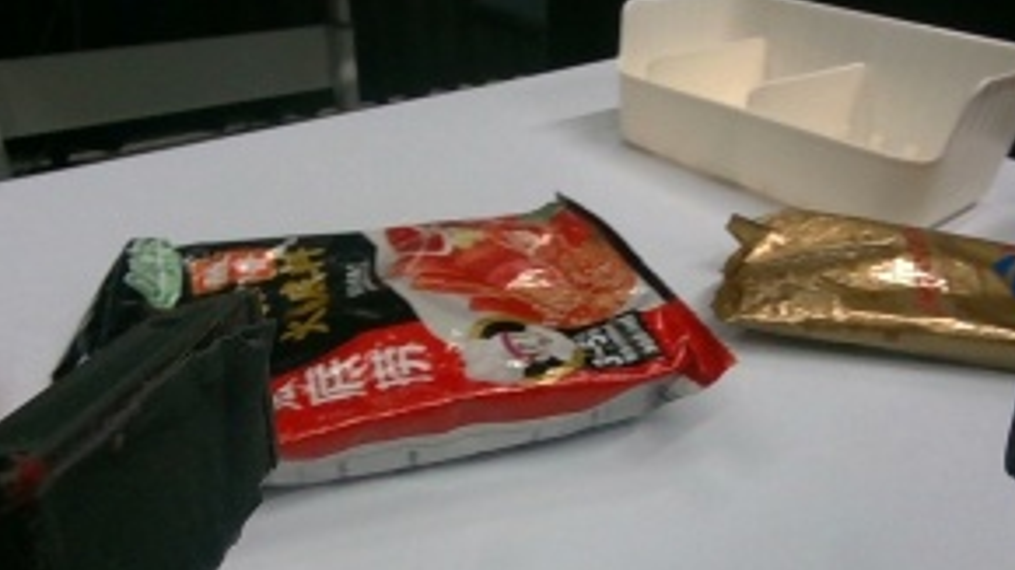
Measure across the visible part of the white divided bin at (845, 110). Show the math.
Real size: about 24.1 cm
Opposite edges: (622, 67), (1010, 146)
Size in the image = sqrt((1010 - 622)^2 + (146 - 67)^2) = 396 px
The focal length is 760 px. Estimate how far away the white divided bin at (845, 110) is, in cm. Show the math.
Depth = focal length * real size / size in the image = 760 * 24.1 / 396 = 46.3 cm
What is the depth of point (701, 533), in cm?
23.4
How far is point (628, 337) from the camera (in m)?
0.264
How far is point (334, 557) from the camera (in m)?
0.218
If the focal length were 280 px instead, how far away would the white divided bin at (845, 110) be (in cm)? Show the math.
Depth = focal length * real size / size in the image = 280 * 24.1 / 396 = 17.0 cm
